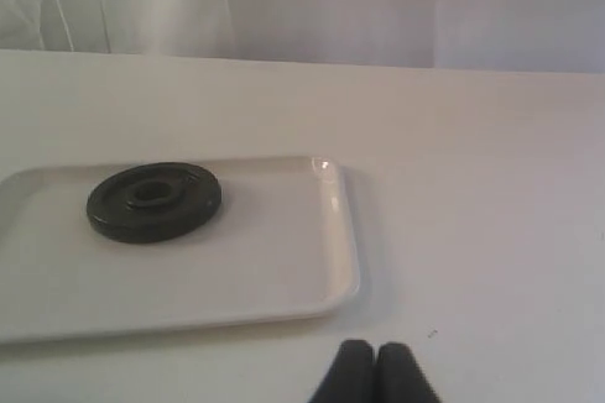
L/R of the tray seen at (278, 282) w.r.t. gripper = left
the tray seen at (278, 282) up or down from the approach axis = down
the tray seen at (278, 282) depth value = 0.397 m
